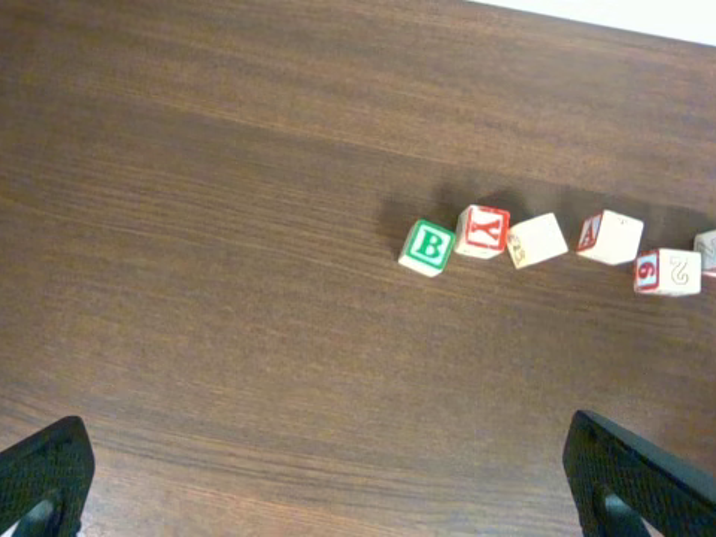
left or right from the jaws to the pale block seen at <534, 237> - right
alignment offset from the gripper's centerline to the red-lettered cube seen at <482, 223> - right 4.3 inches; down 2.0 inches
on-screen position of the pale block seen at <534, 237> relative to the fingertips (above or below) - above
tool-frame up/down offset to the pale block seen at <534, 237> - down 2.4 inches
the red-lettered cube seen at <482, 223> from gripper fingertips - 11.3 inches
